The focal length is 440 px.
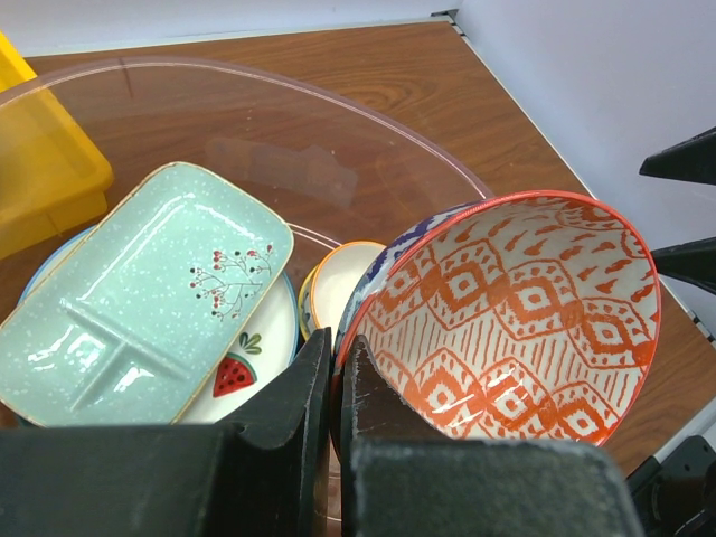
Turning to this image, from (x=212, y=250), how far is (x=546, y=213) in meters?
0.29

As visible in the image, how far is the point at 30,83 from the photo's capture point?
11.25 inches

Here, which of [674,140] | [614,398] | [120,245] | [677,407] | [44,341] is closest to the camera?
[614,398]

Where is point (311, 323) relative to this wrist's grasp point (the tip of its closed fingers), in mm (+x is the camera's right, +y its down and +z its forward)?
(-35, 18, 206)

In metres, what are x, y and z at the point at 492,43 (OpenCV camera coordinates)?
(0.231, -0.415, 0.783)

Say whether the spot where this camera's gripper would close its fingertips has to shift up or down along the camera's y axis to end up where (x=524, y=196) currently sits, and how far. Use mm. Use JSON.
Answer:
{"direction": "up", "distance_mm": 47}

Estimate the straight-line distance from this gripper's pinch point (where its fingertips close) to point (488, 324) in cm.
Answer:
7.0

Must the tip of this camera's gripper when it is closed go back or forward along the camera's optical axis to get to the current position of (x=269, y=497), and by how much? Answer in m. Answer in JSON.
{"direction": "back", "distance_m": 0.097}

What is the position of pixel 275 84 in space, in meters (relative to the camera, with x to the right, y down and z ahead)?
(-0.072, -0.150, 0.347)

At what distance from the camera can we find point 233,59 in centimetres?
57.4

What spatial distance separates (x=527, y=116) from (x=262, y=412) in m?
0.73

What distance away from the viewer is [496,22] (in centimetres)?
76.5

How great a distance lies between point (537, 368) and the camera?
0.589ft

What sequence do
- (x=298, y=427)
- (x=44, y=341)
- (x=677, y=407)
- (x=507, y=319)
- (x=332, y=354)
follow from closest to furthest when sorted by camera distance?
(x=298, y=427) → (x=332, y=354) → (x=507, y=319) → (x=44, y=341) → (x=677, y=407)

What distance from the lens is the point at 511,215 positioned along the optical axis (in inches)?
5.78

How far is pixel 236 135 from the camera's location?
0.39 meters

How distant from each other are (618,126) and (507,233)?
2.049ft

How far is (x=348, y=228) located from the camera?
46.7 centimetres

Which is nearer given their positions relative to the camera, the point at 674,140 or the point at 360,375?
the point at 360,375

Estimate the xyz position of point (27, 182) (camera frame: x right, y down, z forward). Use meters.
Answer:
(-0.250, -0.066, 0.319)

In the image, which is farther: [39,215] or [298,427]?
[39,215]

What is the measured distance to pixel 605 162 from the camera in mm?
680

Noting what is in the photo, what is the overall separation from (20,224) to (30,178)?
43mm

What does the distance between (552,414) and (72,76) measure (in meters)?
0.36

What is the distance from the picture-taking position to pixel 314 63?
0.61m

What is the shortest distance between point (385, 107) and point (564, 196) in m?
0.53
